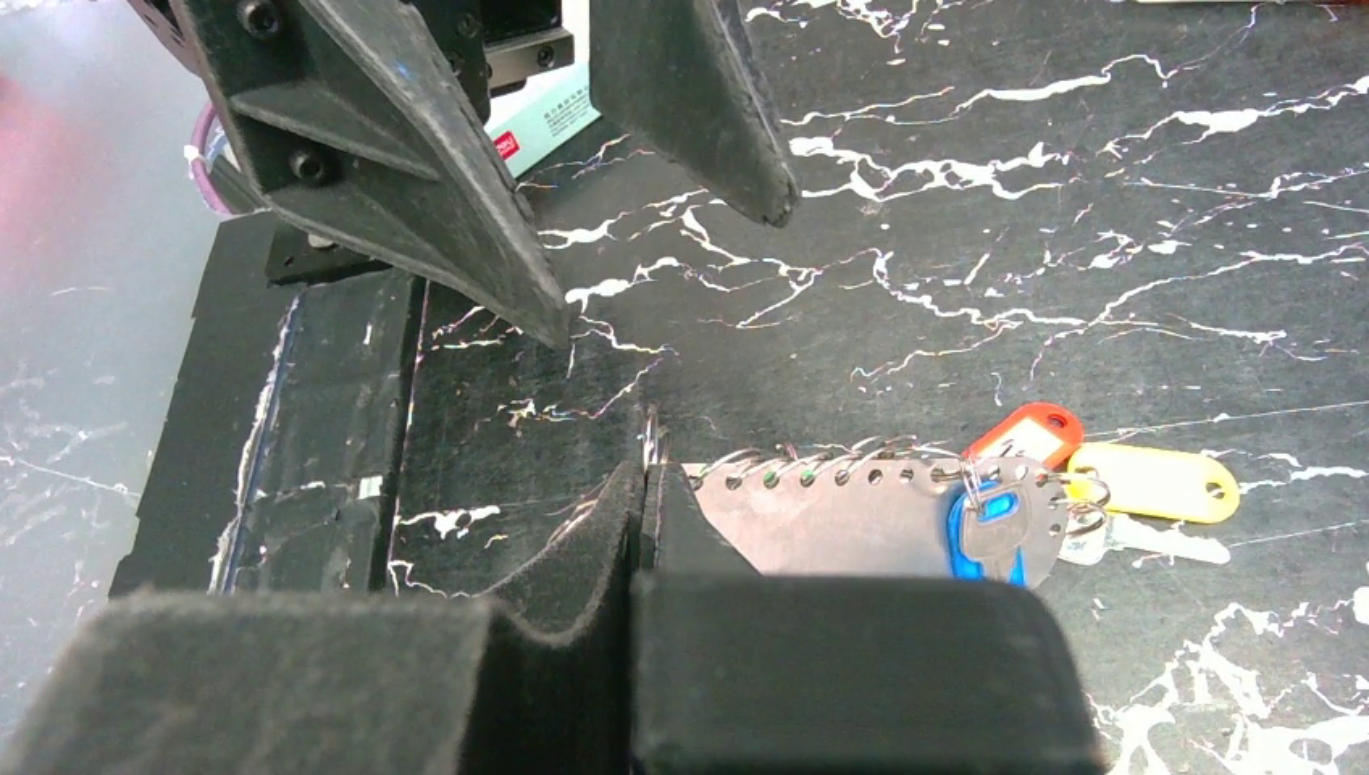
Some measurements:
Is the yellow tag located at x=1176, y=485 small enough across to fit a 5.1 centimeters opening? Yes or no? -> Yes
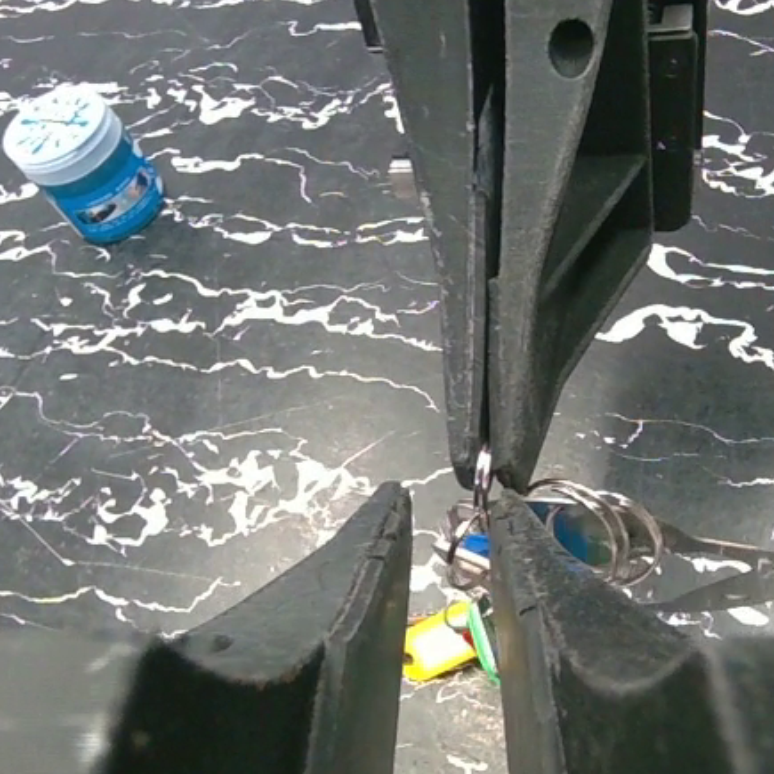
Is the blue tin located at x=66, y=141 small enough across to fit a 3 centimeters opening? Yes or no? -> No
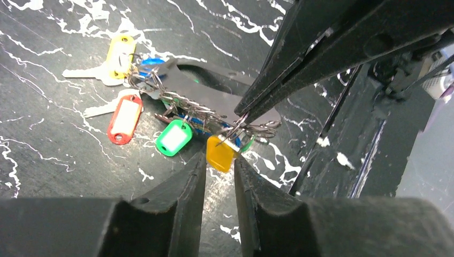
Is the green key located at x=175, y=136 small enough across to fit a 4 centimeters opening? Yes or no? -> Yes
